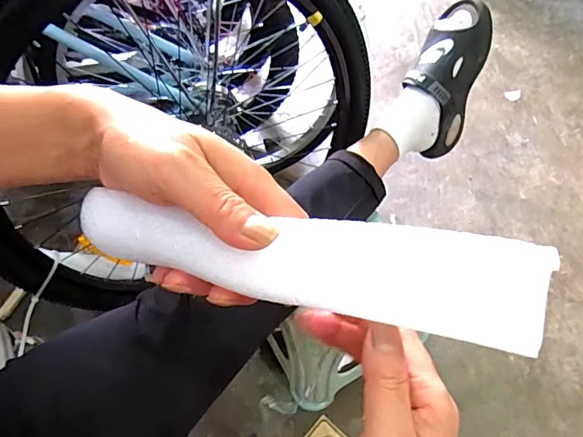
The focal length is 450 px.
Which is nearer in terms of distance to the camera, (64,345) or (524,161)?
(64,345)

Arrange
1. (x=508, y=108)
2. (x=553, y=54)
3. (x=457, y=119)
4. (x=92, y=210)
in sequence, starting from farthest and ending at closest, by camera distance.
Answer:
(x=553, y=54) → (x=508, y=108) → (x=457, y=119) → (x=92, y=210)

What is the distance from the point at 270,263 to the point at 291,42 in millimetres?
703

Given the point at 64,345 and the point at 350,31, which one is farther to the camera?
the point at 350,31

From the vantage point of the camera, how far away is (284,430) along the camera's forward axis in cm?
75.4

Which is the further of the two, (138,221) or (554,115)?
(554,115)

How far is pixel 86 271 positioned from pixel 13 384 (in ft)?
1.054

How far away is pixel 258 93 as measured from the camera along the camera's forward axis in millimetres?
937

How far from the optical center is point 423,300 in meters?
0.210

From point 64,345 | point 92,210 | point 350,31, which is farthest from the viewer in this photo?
point 350,31

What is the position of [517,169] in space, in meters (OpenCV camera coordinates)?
(0.544, -0.119, 1.097)

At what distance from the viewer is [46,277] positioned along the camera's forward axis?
684mm

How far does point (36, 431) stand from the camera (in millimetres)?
398

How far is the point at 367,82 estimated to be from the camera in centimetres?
76.2

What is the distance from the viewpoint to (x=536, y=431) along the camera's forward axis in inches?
29.01

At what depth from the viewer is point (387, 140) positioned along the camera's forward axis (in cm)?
74.4

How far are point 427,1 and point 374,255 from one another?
1731mm

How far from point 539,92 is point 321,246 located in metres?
1.305

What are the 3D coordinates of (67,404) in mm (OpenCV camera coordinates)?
(-209, 173, 424)

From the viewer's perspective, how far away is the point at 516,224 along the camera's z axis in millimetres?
1008

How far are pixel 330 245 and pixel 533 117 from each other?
1.202m

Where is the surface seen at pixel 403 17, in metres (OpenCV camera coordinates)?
(0.395, -0.712, 1.611)

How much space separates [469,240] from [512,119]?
1.169m
